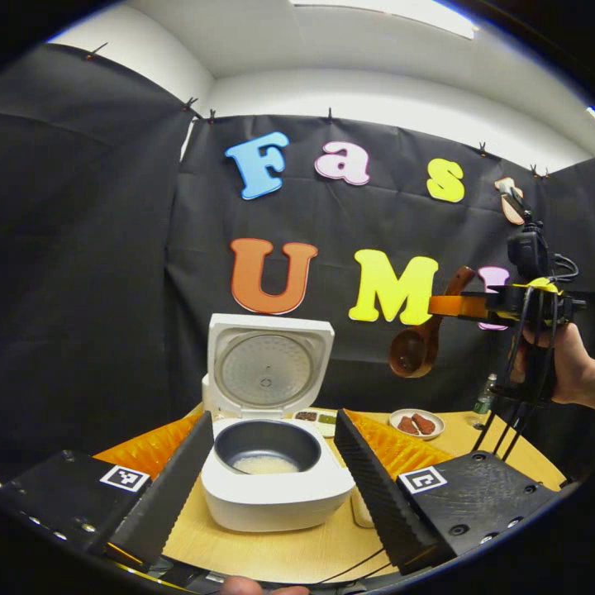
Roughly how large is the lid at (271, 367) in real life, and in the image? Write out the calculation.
Actual size ≈ 21.9 cm
Endpoints: (207, 364), (325, 370)
Apparent size = √((325 - 207)² + (370 - 364)²) = 118 px
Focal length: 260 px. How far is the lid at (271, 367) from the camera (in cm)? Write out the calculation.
Distance from the camera = focal length × actual size / apparent size = 260 × 21.9 / 118 = 48.3 cm
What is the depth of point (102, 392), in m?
0.637
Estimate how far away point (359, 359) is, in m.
0.889
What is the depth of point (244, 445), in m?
0.471
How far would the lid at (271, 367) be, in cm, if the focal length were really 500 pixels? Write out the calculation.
Distance from the camera = focal length × actual size / apparent size = 500 × 21.9 / 118 = 92.8 cm
